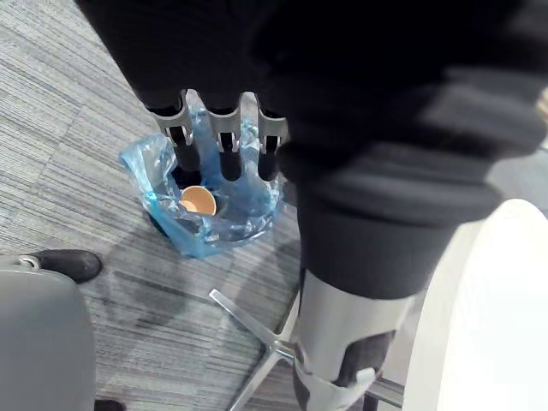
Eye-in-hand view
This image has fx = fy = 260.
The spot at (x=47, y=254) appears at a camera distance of 0.472 metres.
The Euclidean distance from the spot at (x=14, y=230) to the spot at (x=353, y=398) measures 0.635 metres.
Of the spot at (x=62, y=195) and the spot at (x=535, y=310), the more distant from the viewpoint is the spot at (x=62, y=195).
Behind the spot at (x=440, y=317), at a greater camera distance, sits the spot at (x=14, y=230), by 0.290 metres.
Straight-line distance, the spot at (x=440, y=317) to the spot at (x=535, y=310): 0.189 metres.
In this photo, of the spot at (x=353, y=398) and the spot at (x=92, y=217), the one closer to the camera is the spot at (x=353, y=398).
